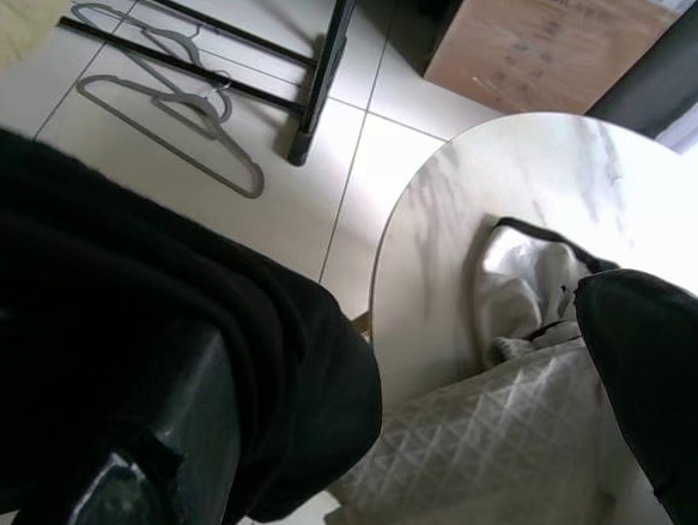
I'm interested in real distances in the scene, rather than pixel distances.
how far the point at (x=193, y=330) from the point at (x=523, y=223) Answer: That's roughly 43.4 cm.
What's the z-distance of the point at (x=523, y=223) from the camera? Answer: The point at (x=523, y=223) sits about 45.6 cm away.
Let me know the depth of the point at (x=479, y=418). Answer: Looks like 31.6 cm.
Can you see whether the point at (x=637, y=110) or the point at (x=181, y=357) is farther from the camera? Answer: The point at (x=637, y=110) is more distant.
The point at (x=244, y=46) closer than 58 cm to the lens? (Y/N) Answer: N
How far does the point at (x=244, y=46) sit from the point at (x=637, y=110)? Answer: Close to 88.6 cm.
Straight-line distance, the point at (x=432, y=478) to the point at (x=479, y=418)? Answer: Somewhere around 5.0 cm.
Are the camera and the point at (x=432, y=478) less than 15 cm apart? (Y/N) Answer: N
